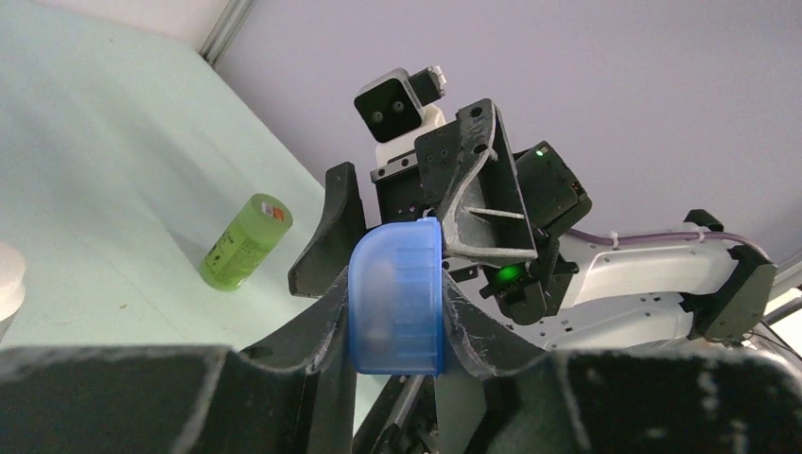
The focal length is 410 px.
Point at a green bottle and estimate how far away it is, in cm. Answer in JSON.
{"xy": [246, 241], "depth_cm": 40.4}
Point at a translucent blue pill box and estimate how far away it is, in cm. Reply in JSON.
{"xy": [397, 298], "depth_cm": 10.1}
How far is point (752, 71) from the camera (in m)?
0.60
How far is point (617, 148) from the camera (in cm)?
68.0
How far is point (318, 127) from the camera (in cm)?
83.0
